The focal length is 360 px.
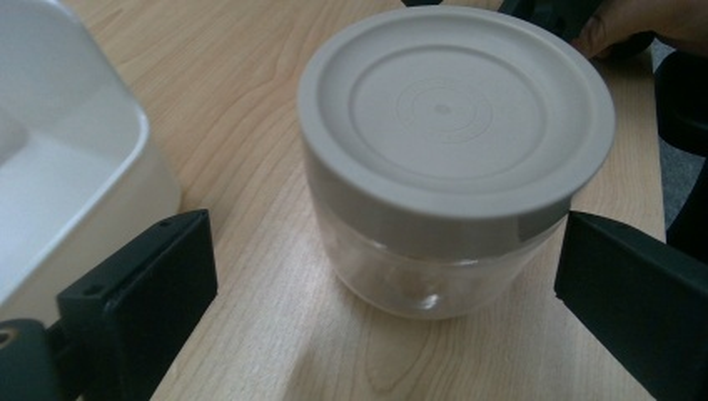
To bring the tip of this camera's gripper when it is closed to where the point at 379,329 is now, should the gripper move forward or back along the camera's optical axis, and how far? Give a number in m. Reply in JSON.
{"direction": "forward", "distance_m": 0.033}

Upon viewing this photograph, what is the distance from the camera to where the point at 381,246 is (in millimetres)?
91

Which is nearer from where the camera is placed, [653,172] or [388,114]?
[388,114]

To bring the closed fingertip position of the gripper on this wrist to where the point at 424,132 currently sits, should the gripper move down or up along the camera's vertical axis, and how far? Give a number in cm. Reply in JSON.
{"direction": "up", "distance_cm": 2.5}

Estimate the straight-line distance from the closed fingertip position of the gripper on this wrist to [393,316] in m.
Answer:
0.054

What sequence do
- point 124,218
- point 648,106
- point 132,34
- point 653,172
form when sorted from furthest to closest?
point 132,34 > point 648,106 > point 653,172 > point 124,218

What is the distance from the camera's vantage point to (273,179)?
0.190m

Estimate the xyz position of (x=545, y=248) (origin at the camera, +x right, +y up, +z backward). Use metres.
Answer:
(0.086, -0.021, -0.162)

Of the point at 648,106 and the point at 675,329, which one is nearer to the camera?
the point at 675,329

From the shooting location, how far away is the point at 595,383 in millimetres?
132

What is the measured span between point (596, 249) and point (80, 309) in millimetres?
96

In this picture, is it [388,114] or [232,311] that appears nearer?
[388,114]

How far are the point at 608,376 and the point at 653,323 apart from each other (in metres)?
0.089

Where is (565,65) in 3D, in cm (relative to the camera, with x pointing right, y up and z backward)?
(5.8, 3.7, -9.9)

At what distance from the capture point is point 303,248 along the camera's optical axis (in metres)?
0.168

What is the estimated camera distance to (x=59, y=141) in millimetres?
200

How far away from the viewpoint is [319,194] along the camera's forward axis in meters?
0.097

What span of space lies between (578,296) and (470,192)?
0.115 feet

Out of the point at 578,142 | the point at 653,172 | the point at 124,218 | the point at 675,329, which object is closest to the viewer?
the point at 675,329

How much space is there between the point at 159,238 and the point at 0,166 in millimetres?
199

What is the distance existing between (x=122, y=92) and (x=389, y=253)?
0.396ft

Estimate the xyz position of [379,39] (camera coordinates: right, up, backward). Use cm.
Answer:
(0.8, 4.9, -11.0)

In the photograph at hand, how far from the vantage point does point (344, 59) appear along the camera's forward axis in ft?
0.342

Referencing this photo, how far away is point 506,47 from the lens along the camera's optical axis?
109 millimetres

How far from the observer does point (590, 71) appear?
97 millimetres

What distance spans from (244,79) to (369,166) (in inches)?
7.21

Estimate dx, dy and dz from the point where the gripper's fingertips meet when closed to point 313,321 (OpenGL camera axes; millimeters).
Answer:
(-26, -42, -36)
